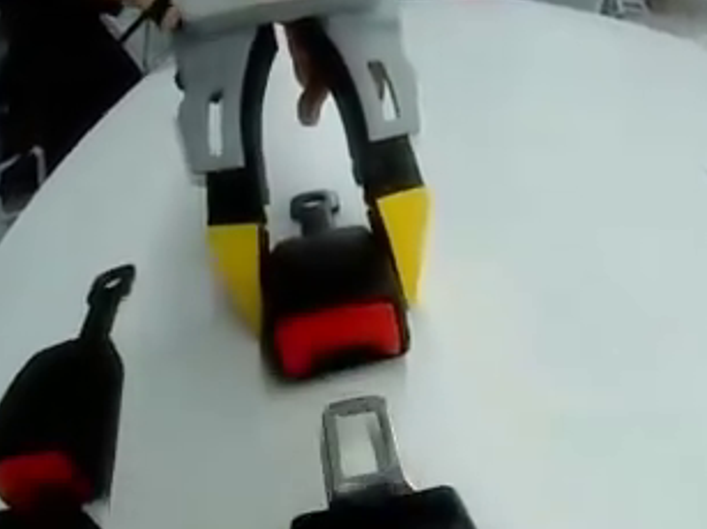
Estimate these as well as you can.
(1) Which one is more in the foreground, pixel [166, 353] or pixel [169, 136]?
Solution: pixel [166, 353]
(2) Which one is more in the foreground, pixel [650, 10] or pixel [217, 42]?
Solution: pixel [217, 42]
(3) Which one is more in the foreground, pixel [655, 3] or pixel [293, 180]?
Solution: pixel [293, 180]
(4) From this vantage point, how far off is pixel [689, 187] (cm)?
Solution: 28.8
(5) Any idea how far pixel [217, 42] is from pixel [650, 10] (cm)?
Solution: 501.1
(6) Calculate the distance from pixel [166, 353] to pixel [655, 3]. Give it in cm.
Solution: 520.7
